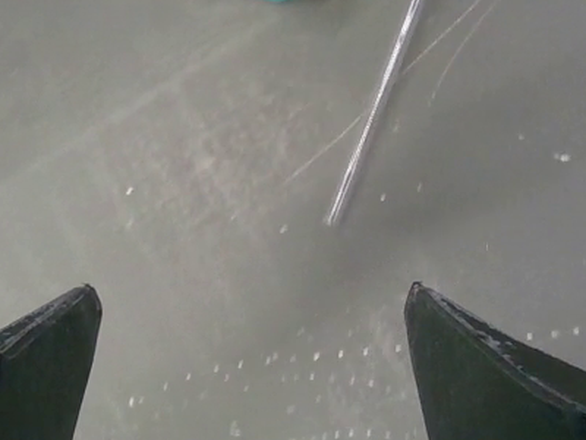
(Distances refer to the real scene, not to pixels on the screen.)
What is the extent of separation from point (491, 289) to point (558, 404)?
19.3 centimetres

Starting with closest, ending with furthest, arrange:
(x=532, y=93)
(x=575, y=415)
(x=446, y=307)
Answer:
(x=575, y=415) → (x=446, y=307) → (x=532, y=93)

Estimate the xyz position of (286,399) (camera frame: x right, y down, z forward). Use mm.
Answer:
(-3, 89, 286)

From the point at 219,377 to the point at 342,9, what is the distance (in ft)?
0.607

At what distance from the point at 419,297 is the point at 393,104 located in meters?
0.135

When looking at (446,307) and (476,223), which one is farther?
(476,223)

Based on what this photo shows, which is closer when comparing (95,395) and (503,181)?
(503,181)

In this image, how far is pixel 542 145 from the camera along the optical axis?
0.818 feet

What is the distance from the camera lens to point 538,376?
90 millimetres

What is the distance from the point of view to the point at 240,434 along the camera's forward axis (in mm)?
292

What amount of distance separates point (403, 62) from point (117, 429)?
235mm

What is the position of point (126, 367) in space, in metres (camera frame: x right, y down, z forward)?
(-0.087, 0.077, 0.295)

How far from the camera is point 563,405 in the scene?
3.03 inches

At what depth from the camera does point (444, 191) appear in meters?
0.258

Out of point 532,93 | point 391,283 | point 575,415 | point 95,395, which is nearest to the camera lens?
point 575,415

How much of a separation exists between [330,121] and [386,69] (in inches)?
1.28

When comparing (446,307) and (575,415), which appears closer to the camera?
(575,415)

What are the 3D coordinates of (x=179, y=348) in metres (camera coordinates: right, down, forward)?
(-0.058, 0.065, 0.289)

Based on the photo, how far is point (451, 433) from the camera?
4.54 inches

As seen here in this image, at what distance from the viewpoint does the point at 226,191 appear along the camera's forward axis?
27.2cm

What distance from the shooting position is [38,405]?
0.345 feet

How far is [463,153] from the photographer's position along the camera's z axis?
0.834 feet

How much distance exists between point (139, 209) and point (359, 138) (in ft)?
0.366
